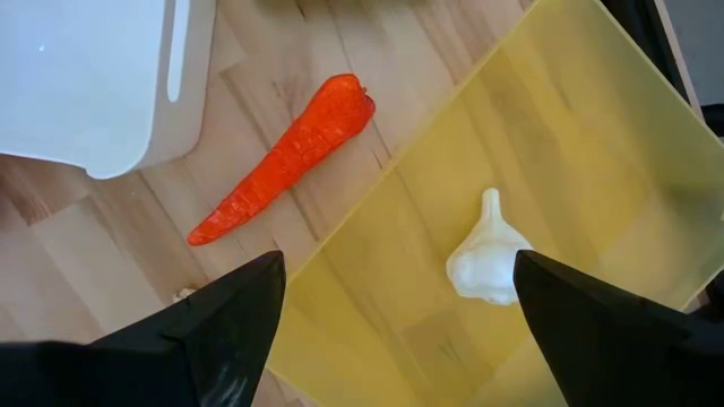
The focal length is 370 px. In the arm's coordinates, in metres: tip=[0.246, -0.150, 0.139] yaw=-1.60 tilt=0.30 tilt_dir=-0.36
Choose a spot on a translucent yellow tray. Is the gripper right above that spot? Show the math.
Translucent yellow tray: pixel (567, 129)
Going straight down, the gripper lands at: (357, 214)
Offset right in the image ~ 0.148 m
Offset up in the image ~ 0.060 m
Image right, in the arm's axes = (cos(yaw), sin(yaw)) = (cos(-1.60), sin(-1.60)) = (-0.029, -1.000)
Image up, in the arm's axes = (-sin(yaw), cos(yaw)) = (1.000, -0.029)
Move = offset right * image right + offset up * image up = 0.148 * (-0.029, -1.000) + 0.060 * (1.000, -0.029) = (0.056, -0.150) m
New position = tip + move = (0.246, -0.150) + (0.056, -0.150) = (0.302, -0.300) m
Distance to move = sqrt(0.056**2 + (-0.150)**2) = 0.160 m
Lined up (within 0.02 m)? 0.160 >= 0.02, so no
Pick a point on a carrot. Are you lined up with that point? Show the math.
Carrot: pixel (335, 117)
Going straight down, the gripper lands at: (357, 214)
Offset right in the image ~ -0.016 m
Offset up in the image ~ 0.061 m
Image right, in the arm's axes = (cos(yaw), sin(yaw)) = (cos(-1.60), sin(-1.60)) = (-0.029, -1.000)
Image up, in the arm's axes = (-sin(yaw), cos(yaw)) = (1.000, -0.029)
Move = offset right * image right + offset up * image up = -0.016 * (-0.029, -1.000) + 0.061 * (1.000, -0.029) = (0.061, 0.014) m
New position = tip + move = (0.246, -0.150) + (0.061, 0.014) = (0.307, -0.136) m
Distance to move = sqrt(0.061**2 + 0.014**2) = 0.063 m
Lined up (within 0.02 m)? 0.063 >= 0.02, so no
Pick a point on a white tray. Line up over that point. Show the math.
White tray: pixel (104, 67)
Going straight down, the gripper lands at: (357, 214)
Offset right in the image ~ -0.157 m
Offset up in the image ~ 0.092 m
Image right, in the arm's axes = (cos(yaw), sin(yaw)) = (cos(-1.60), sin(-1.60)) = (-0.029, -1.000)
Image up, in the arm's axes = (-sin(yaw), cos(yaw)) = (1.000, -0.029)
Move = offset right * image right + offset up * image up = -0.157 * (-0.029, -1.000) + 0.092 * (1.000, -0.029) = (0.097, 0.154) m
New position = tip + move = (0.246, -0.150) + (0.097, 0.154) = (0.343, 0.004) m
Distance to move = sqrt(0.097**2 + 0.154**2) = 0.182 m
Lined up before moving (within 0.02 m)? 0.182 >= 0.02, so no
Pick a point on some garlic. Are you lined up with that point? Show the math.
Garlic: pixel (481, 261)
Going straight down, the gripper lands at: (357, 214)
Offset right in the image ~ 0.070 m
Offset up in the image ~ -0.023 m
Image right, in the arm's axes = (cos(yaw), sin(yaw)) = (cos(-1.60), sin(-1.60)) = (-0.029, -1.000)
Image up, in the arm's axes = (-sin(yaw), cos(yaw)) = (1.000, -0.029)
Move = offset right * image right + offset up * image up = 0.070 * (-0.029, -1.000) + (-0.023) * (1.000, -0.029) = (-0.025, -0.069) m
New position = tip + move = (0.246, -0.150) + (-0.025, -0.069) = (0.221, -0.219) m
Distance to move = sqrt((-0.025)**2 + (-0.069)**2) = 0.073 m
Lined up (within 0.02 m)? 0.073 >= 0.02, so no
